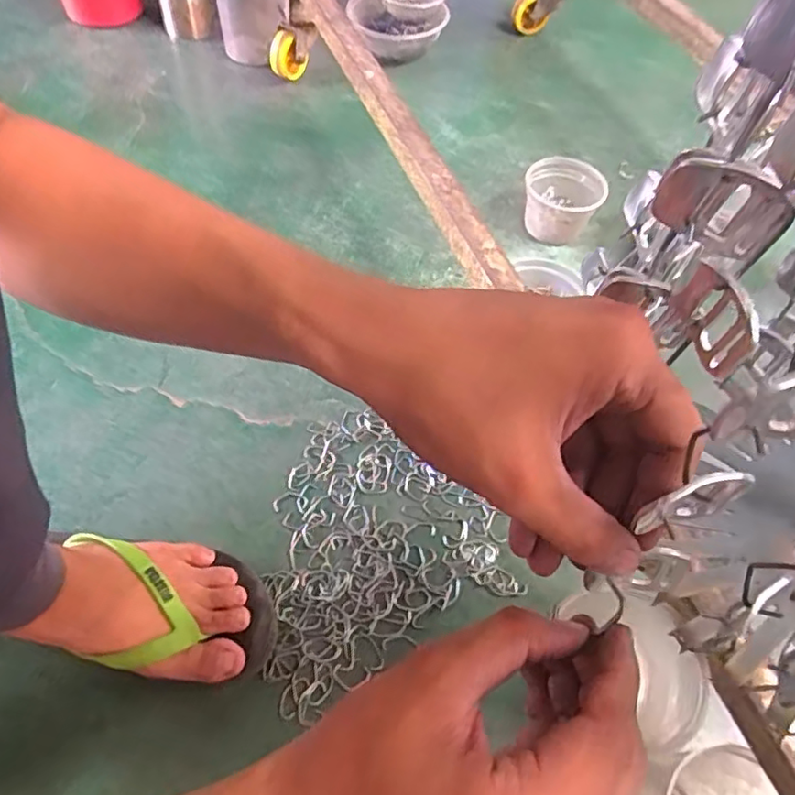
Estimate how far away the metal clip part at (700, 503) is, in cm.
20.3
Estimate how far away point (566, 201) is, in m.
0.747
